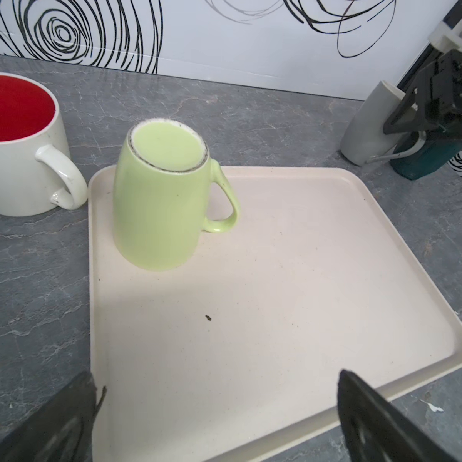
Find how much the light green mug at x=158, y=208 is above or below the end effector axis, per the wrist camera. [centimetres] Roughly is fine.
up: 2 cm
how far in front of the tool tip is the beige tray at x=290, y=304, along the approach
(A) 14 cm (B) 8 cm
(A)
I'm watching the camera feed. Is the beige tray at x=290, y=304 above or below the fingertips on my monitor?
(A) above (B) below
(A)
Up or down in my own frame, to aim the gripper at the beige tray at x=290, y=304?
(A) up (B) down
(B)
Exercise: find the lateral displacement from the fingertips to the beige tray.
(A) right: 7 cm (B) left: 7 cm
(A)
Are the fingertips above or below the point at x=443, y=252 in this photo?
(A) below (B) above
(A)
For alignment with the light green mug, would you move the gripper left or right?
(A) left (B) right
(A)
